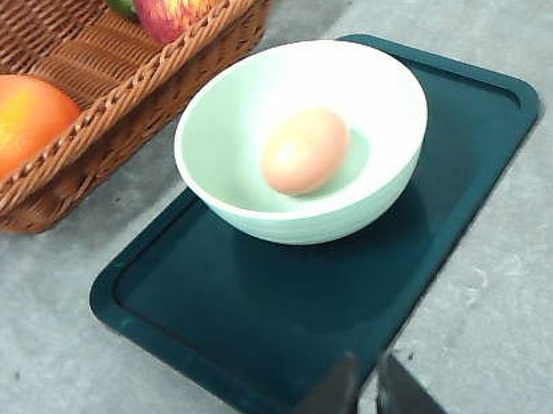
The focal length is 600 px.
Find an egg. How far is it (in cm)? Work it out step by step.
Position in the image: (305, 149)
Edges: (270, 185), (339, 116)
Span in the image = sqrt((339 - 270)^2 + (185 - 116)^2) = 98 px
True span: about 5.8 cm
Distance = focal length * true span / span in the image = 600 * 5.8 / 98 = 35.5 cm
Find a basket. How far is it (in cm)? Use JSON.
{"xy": [41, 23], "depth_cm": 45.8}
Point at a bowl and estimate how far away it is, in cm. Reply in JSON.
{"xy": [349, 77], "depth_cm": 35.6}
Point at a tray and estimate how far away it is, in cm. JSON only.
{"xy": [249, 316], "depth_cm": 31.7}
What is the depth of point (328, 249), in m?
0.338
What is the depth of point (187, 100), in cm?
41.8
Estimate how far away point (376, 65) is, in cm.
34.5
